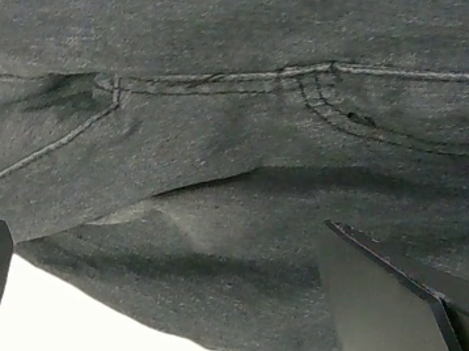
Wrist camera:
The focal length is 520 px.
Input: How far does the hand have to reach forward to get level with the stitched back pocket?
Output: around 6.6 centimetres
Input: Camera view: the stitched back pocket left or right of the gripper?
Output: right
